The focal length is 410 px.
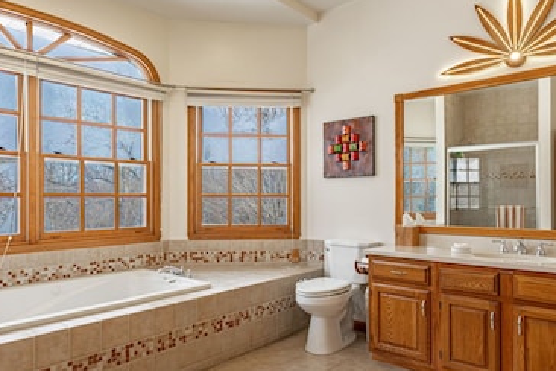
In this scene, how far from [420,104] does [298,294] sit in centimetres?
173

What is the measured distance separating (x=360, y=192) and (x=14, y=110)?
274 cm

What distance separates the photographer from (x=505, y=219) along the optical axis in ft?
9.29

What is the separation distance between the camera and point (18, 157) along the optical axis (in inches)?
114

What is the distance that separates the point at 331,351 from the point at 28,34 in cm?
320

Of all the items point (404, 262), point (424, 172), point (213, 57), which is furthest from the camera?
point (213, 57)

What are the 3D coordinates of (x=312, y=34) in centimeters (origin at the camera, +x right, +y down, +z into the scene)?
(31, -141, 393)

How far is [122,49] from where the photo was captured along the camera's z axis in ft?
11.4

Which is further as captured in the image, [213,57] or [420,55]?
[213,57]

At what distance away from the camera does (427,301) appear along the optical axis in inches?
103

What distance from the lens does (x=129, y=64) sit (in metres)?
3.61

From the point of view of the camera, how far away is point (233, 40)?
3864 mm

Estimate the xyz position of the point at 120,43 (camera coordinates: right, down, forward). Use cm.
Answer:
(-131, -117, 345)

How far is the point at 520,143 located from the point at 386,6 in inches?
60.4

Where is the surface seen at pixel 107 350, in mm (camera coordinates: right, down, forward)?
(-939, 908, 2219)

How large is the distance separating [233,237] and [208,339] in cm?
121

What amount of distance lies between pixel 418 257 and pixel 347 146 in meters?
1.32

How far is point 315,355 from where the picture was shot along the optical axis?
297 centimetres

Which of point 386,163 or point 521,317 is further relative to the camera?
point 386,163

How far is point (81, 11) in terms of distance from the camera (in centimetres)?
322

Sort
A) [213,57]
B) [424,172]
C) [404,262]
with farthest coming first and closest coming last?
[213,57] → [424,172] → [404,262]

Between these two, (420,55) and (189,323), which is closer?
(189,323)

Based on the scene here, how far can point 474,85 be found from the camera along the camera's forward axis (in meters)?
2.98
